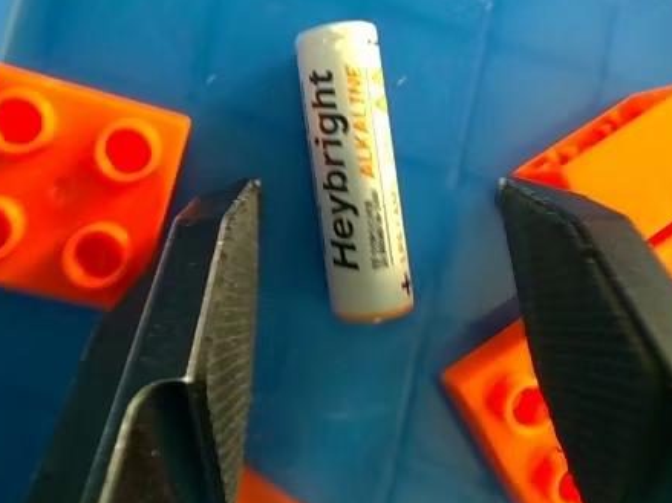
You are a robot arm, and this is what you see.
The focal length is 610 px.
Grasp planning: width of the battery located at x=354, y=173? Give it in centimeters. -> Probably around 1.4 centimeters.
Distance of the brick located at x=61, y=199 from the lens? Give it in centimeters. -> That's 8.8 centimeters.
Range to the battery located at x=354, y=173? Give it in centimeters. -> It's roughly 10.1 centimeters from the lens.
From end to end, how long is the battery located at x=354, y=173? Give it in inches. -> 2.0 inches, roughly.
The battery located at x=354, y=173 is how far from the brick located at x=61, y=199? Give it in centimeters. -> My estimate is 4.6 centimeters.
